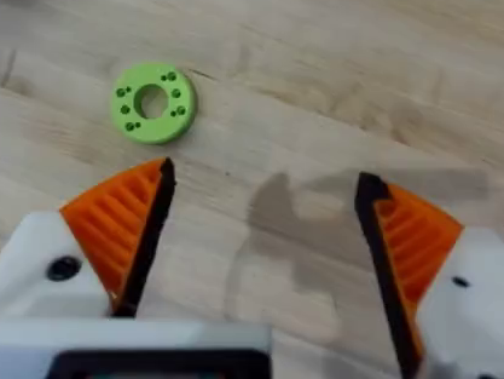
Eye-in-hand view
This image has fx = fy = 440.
The green disc measures 9.1cm across.
The small black screw near <63, 269> appears at a camera distance of 14.7cm.
The distance between the lens and the green disc is 46.4cm.
